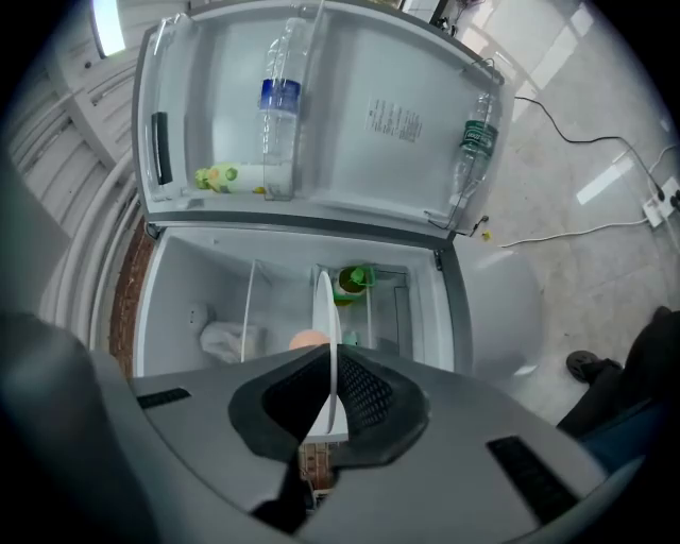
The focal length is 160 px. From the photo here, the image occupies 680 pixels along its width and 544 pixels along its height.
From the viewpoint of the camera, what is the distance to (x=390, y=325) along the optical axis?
488 mm

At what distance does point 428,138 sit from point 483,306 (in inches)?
17.02

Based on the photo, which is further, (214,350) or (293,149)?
(214,350)

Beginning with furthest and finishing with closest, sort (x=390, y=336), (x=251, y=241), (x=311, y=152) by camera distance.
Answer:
(x=390, y=336) > (x=251, y=241) > (x=311, y=152)

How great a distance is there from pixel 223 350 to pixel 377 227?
61.8 cm

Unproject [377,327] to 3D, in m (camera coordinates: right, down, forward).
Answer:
(0.120, 0.182, 0.484)

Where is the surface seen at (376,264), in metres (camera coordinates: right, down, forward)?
(0.122, -0.020, 0.521)

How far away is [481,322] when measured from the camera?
32.7 centimetres

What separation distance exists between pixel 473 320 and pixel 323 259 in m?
0.449

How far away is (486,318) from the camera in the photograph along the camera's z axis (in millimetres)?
335

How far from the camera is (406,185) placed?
0.290 metres

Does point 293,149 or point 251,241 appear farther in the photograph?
point 251,241

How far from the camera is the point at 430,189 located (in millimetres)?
297

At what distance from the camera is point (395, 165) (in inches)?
10.47

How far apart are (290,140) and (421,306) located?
0.514 m

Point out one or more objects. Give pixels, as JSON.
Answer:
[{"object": "brown egg", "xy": [309, 341]}]

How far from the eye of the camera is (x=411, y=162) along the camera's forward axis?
264mm

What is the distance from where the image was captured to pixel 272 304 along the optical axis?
2.306 feet
